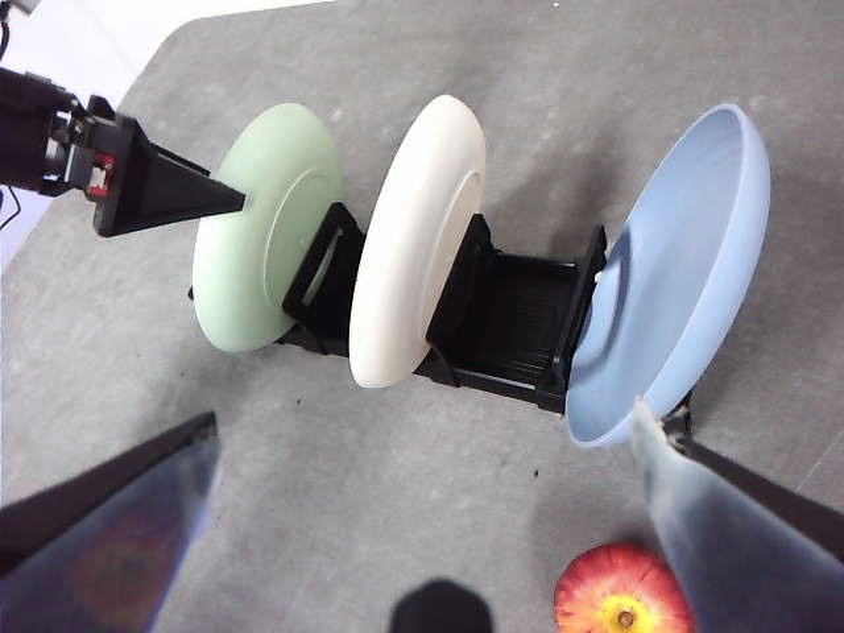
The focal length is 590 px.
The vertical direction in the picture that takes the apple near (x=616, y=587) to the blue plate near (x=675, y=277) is up.
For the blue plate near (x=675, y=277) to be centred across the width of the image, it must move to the left.
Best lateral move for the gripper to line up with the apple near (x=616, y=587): right.
